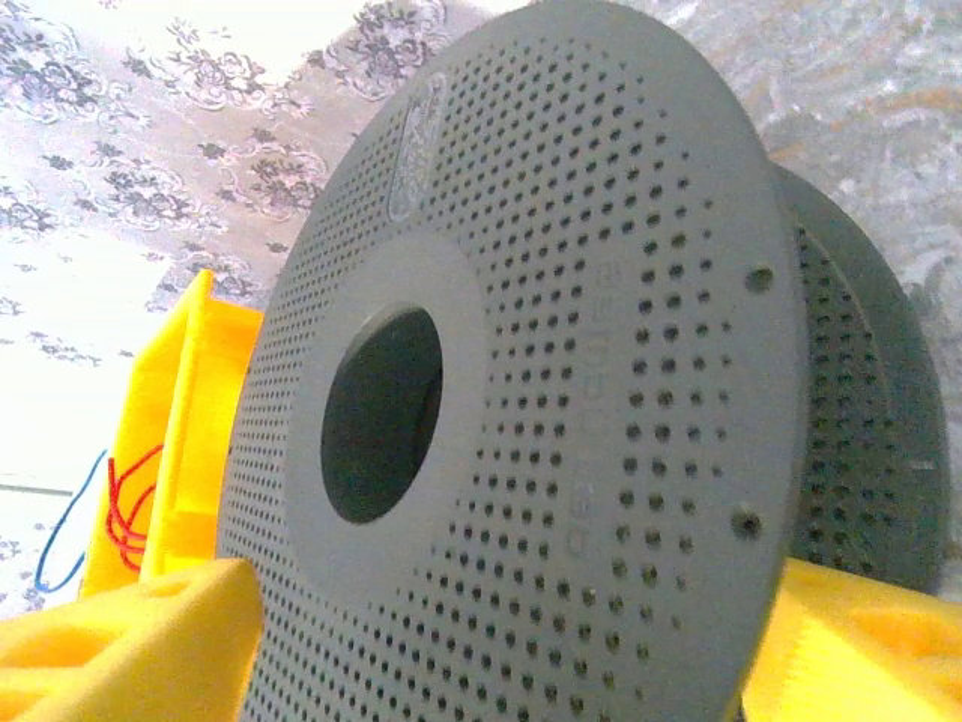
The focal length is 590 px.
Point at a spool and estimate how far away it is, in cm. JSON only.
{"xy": [602, 376], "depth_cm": 8.8}
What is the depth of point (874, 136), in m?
0.133
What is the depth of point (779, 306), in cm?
7.0
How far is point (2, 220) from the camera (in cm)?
36.7
